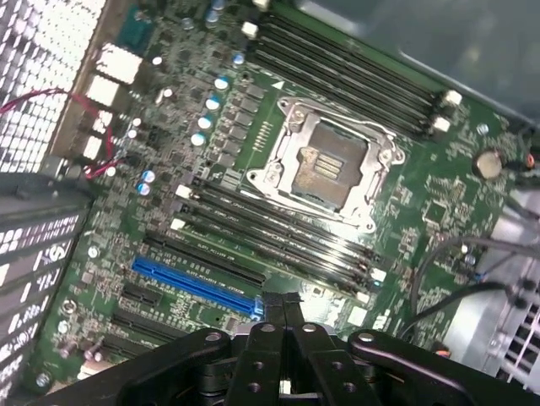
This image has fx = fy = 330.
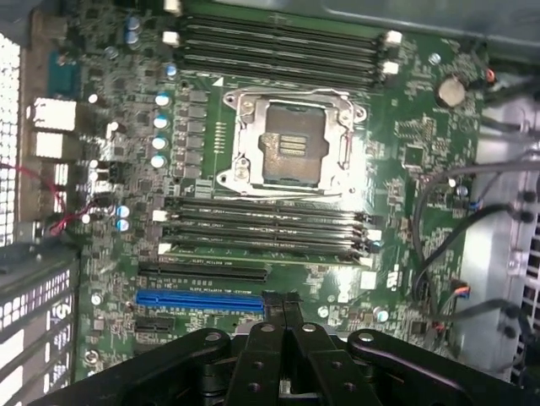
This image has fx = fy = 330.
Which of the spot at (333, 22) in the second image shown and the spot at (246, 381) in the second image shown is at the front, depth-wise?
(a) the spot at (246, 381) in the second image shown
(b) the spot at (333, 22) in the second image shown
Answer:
(a)
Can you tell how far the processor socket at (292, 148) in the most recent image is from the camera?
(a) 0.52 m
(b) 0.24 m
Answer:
(b)
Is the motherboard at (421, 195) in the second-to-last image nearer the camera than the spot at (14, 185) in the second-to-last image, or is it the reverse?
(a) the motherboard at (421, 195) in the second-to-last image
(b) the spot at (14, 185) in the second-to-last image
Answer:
(b)
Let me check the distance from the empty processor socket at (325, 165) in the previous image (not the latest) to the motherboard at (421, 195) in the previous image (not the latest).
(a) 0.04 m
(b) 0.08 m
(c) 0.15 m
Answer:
(b)
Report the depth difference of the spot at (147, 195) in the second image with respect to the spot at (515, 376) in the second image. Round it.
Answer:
-0.04 m.
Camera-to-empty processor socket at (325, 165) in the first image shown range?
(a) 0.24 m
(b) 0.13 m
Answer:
(a)
